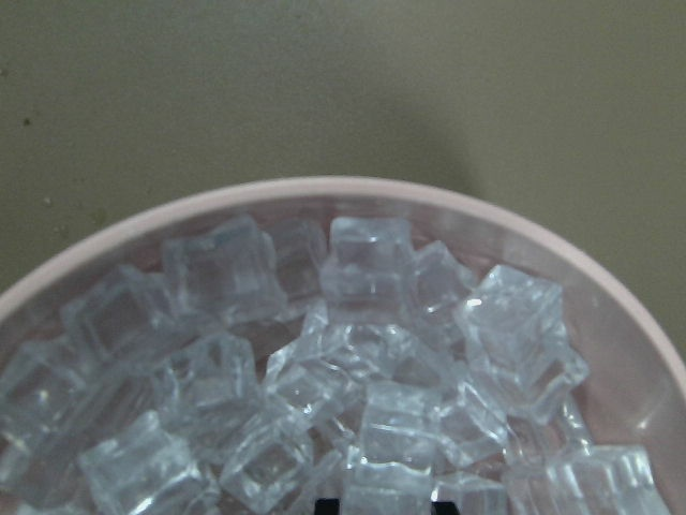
the ice at pixel (220, 270) width (real): 26 mm.
